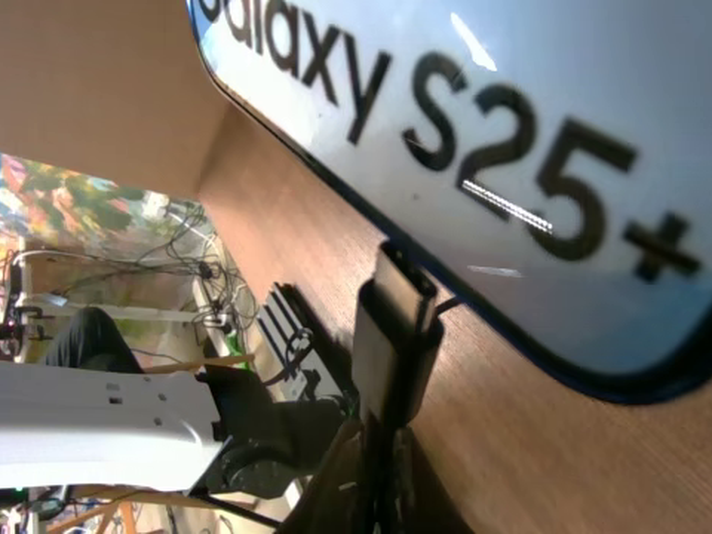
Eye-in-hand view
Estimate the camera's range to the point at (344, 252). I need it in inches.
20.1 inches
camera to the point at (543, 278) distance pls
I need it in inches.
1.2 inches
camera to the point at (602, 448) distance pls
I need it in inches.
11.4 inches
What is the distance between the camera and the point at (49, 212)? I need it in inches.
89.0 inches
Estimate how far the point at (55, 479) lies from the point at (543, 278) in the physical scene. I need it in inches.
12.8 inches
